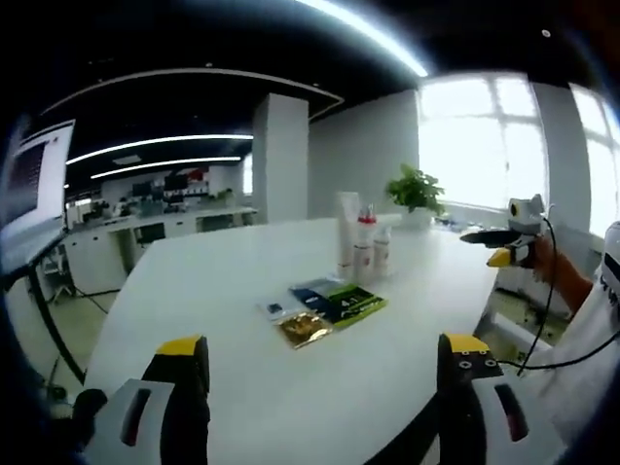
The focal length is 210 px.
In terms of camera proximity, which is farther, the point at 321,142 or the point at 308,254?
the point at 321,142

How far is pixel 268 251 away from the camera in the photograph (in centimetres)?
63.6

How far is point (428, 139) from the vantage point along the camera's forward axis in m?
2.134

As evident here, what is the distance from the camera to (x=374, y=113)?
2613 millimetres

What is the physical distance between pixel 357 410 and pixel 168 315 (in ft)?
0.979

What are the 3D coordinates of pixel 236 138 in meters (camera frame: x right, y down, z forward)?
(-1.805, -2.290, 4.424)

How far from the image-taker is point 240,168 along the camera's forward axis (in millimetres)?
5343

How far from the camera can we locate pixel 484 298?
0.282 m

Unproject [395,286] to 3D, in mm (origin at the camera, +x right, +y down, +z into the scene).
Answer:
(172, 108, 380)

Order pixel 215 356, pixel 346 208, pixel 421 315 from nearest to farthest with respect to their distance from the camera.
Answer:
pixel 215 356
pixel 421 315
pixel 346 208

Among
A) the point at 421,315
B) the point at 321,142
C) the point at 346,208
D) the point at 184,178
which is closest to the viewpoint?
the point at 421,315

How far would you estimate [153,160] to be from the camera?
4097 millimetres

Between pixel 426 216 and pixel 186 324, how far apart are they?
1.177 m

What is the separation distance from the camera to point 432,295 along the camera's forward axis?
1.077ft

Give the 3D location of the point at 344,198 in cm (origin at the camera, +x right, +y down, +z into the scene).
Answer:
(6.8, -6.7, 40.6)

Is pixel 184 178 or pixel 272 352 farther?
pixel 184 178

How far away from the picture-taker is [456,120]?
176.1cm

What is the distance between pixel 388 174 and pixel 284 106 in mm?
1847

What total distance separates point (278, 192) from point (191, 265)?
254.4cm

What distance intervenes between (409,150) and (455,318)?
2631 millimetres

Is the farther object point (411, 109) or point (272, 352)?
point (411, 109)

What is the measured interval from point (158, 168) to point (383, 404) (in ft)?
19.850

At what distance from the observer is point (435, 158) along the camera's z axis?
211.7 cm
